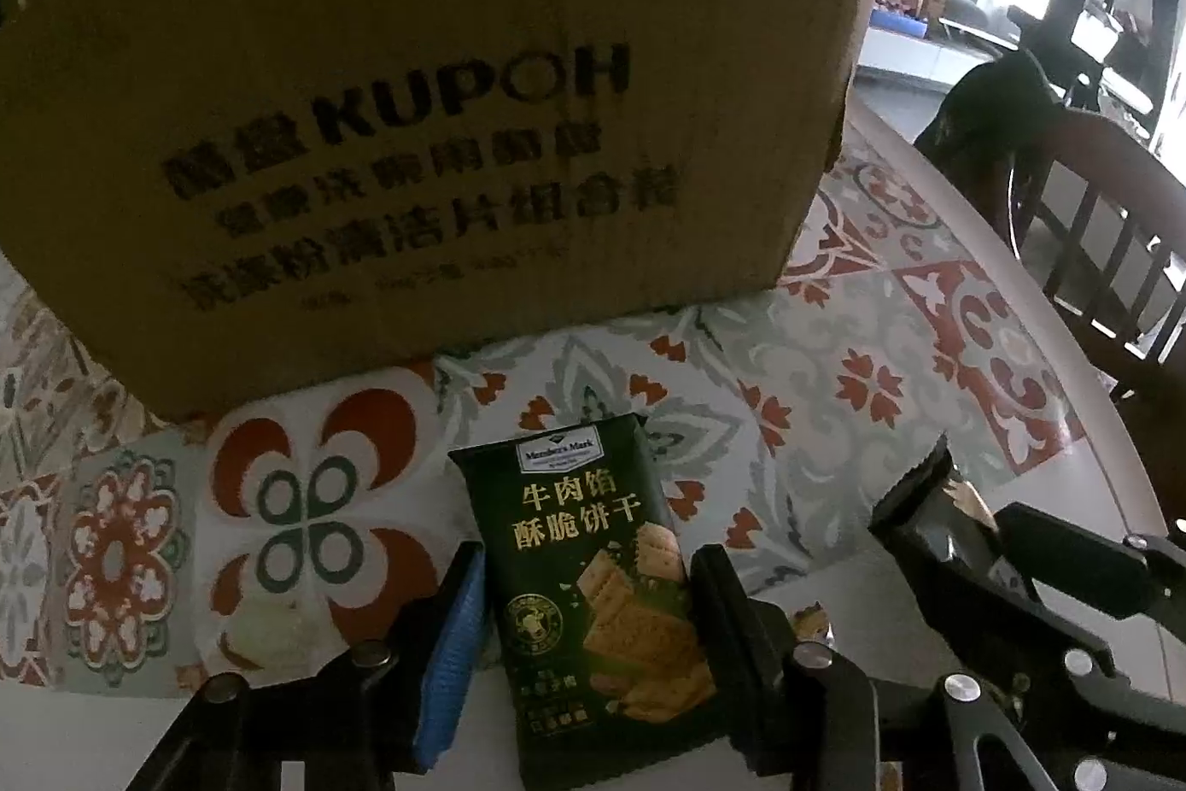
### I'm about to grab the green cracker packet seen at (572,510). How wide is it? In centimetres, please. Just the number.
4.3

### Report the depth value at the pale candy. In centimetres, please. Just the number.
12.0

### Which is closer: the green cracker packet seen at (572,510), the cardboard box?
cardboard box

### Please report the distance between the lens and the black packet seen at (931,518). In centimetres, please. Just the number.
11.1

